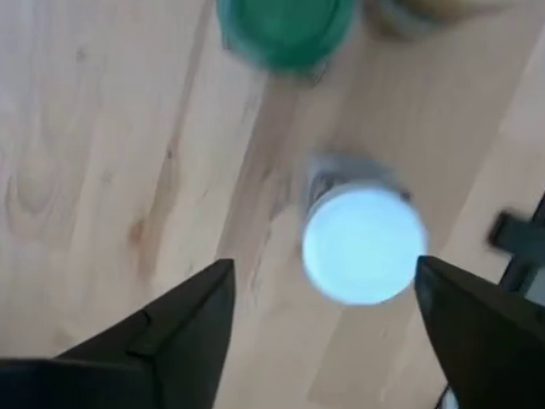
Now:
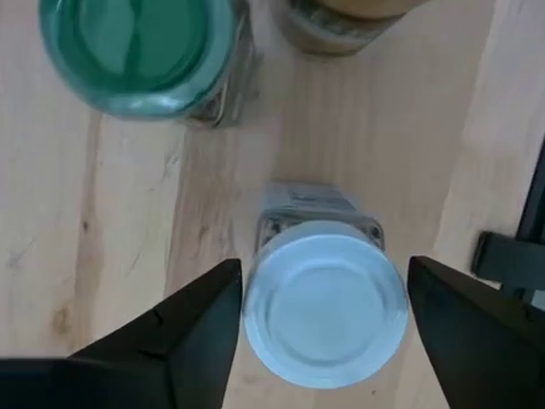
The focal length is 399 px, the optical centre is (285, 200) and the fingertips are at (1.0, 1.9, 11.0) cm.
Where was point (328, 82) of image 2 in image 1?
[390, 65]
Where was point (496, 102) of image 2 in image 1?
[534, 103]
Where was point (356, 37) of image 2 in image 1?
[428, 28]
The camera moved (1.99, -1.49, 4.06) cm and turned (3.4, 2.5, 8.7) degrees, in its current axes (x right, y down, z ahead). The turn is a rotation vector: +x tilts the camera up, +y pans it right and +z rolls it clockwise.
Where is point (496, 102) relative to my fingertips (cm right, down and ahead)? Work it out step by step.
Same point in image 1: (534, 103)
Lens distortion: small
Corrected for the turn = (534, 103) rotated by (-3.4, -2.5, -8.7) degrees = (492, 96)
Shift in y = 96 − 102 = -6 px, too small to triangulate
Depth by eye ≈ 20.9 cm
Right of the camera ≈ 11.2 cm
Down from the camera ≈ -5.2 cm
Offset = (right, down, depth) − fingertips = (11.2, -5.2, 20.9) − (1.0, 1.9, 11.0) = (10.2, -7.1, 9.9) cm
Would the fingertips close on that exact spot? no
